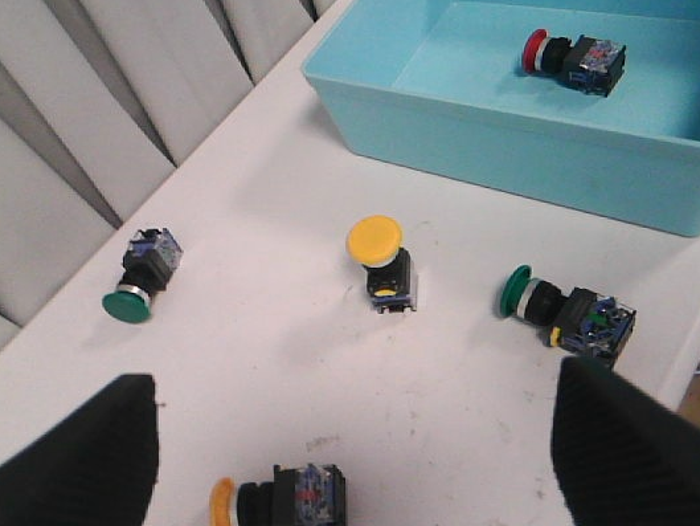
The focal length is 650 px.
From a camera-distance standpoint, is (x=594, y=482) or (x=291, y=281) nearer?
(x=594, y=482)

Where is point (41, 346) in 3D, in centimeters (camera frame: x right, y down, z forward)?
(-25.2, 6.7, 55.2)

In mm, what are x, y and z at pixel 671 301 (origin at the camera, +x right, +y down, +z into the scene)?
(204, 24, 409)

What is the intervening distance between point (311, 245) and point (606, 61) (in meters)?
0.276

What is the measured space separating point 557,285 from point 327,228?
0.625 feet

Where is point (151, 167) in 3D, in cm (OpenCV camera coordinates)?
(-18.4, -8.9, 60.7)

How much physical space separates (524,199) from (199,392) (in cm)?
28.1

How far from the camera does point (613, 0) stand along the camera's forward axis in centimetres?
55.9

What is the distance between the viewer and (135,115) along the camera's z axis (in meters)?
0.582

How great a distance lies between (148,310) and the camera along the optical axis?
1.718ft

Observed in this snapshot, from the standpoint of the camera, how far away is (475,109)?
422 mm

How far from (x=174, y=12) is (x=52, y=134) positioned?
0.142 metres

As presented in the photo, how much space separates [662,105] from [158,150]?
1.434 feet

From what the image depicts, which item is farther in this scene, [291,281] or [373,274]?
[291,281]

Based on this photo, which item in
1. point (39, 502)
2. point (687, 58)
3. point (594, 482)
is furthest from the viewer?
point (687, 58)

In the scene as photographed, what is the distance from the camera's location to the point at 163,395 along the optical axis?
19.36 inches

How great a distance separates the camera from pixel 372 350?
1.506 feet

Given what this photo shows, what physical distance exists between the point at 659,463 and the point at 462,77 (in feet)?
1.767

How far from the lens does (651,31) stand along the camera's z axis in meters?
0.541

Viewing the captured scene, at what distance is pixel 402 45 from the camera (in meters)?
0.597

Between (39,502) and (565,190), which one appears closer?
(39,502)

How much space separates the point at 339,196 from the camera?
54.9 centimetres

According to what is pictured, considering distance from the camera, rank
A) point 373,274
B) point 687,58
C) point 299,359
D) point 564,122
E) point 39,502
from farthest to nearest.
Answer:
point 687,58 > point 299,359 > point 373,274 > point 564,122 > point 39,502
